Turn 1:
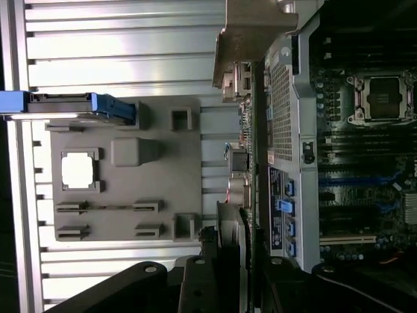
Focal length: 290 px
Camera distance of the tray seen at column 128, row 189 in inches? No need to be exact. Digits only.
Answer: 17
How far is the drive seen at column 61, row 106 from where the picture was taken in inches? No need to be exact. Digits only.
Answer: 11
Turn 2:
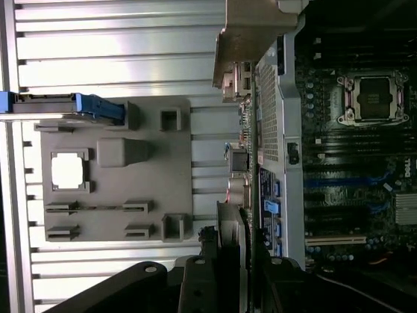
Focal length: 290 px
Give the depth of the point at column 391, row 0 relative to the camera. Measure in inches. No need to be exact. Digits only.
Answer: 12
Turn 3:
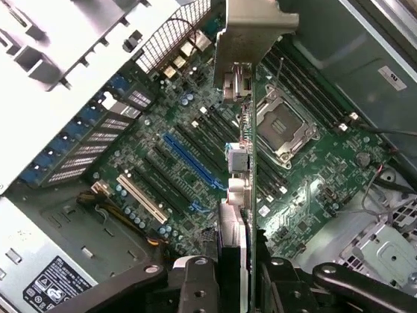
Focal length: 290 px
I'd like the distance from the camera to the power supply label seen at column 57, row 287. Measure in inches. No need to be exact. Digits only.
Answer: 10
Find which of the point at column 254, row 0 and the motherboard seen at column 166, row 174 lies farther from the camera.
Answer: motherboard seen at column 166, row 174
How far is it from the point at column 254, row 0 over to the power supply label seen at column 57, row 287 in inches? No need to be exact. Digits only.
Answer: 11
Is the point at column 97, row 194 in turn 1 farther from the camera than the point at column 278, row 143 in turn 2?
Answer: yes
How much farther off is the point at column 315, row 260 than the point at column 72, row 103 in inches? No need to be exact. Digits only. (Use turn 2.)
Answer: 5
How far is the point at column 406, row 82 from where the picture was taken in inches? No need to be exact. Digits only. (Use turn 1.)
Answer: 16
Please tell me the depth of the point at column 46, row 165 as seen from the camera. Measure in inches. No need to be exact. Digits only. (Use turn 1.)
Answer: 17
